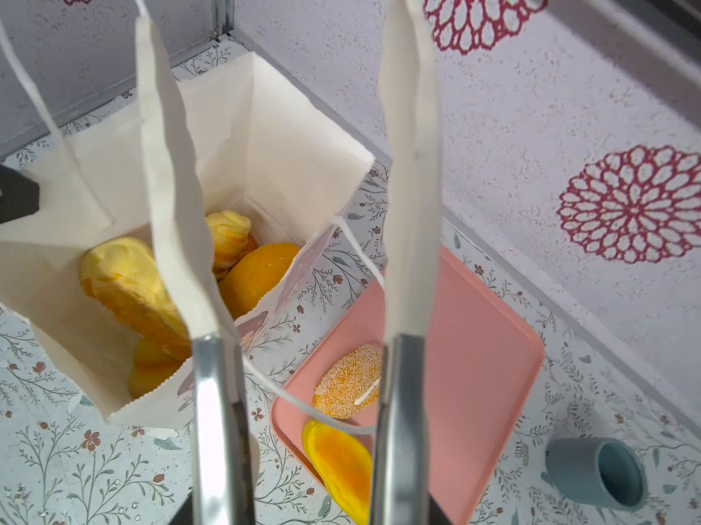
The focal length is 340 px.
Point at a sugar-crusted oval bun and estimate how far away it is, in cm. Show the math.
Position in the image: (351, 375)
Opposite edges: (337, 361), (368, 405)
Size in pixels = sqrt((368 - 337)^2 + (405 - 361)^2) = 54 px
Real size: about 6.1 cm
Distance = focal length * real size / size in pixels = 340 * 6.1 / 54 = 38.4 cm
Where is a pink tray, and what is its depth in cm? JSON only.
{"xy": [485, 347], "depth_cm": 50.9}
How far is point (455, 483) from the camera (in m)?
0.427
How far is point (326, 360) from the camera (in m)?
0.444
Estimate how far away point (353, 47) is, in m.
0.553
